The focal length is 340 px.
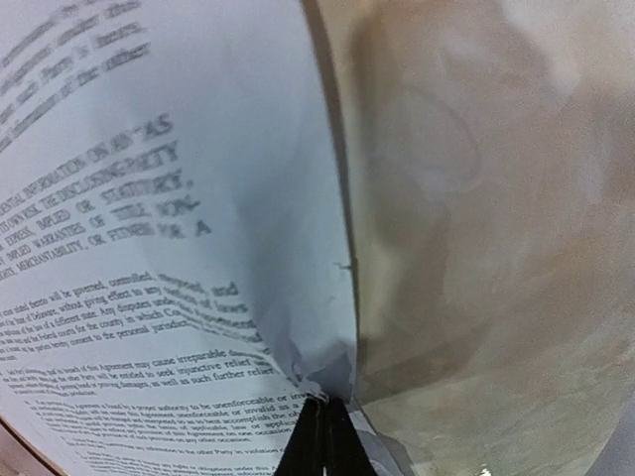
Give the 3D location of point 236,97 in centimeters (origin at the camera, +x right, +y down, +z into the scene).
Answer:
(-1.6, -2.7, 6.1)

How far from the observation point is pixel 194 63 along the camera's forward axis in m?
0.059

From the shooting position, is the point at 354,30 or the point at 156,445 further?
the point at 156,445

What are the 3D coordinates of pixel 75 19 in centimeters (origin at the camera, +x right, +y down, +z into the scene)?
(-5.6, -5.0, 5.3)

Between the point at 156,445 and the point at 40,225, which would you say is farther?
the point at 156,445

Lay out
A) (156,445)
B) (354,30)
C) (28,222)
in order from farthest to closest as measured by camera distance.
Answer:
(156,445) > (28,222) > (354,30)

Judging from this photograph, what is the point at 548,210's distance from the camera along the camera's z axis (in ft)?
0.212

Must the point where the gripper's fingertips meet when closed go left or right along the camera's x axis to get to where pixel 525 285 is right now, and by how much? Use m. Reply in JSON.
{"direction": "right", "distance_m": 0.050}

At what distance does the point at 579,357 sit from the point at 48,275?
0.171 metres

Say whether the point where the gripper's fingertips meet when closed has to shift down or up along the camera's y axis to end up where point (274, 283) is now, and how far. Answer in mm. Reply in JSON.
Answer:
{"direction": "up", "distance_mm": 42}

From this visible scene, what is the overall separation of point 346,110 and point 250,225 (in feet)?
0.103

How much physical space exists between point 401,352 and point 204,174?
0.065 meters

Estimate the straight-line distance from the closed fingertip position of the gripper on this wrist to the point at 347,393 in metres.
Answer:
0.010

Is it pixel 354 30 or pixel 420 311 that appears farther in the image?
pixel 420 311

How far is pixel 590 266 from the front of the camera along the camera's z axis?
0.069 metres

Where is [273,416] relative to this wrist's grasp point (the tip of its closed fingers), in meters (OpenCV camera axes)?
(-0.016, 0.006, 0.005)

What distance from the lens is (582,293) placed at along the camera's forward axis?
0.239 ft

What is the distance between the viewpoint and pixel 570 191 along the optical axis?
62 millimetres

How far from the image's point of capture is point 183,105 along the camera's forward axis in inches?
2.45

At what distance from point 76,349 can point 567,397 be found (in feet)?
0.580

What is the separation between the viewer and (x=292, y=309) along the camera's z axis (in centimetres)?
8.0

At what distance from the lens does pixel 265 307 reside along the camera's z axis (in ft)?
0.264

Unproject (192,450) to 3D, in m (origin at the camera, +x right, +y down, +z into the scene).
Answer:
(-0.051, 0.087, 0.112)

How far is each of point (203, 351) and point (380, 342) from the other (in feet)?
0.160

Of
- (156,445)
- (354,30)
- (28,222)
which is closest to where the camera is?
(354,30)

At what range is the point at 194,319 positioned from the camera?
8.3 centimetres

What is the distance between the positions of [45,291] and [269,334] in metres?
0.076
